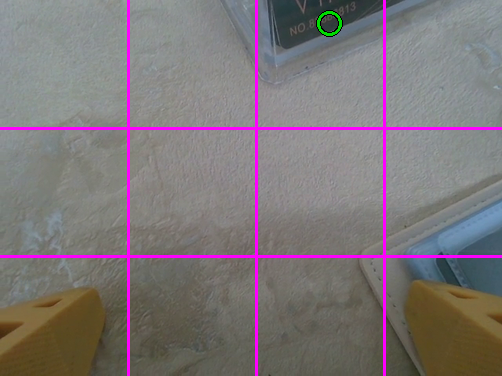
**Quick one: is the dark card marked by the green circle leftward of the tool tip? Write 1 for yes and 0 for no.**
0

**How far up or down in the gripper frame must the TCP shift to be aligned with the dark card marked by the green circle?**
76 mm up

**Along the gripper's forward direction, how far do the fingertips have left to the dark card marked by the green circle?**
49 mm

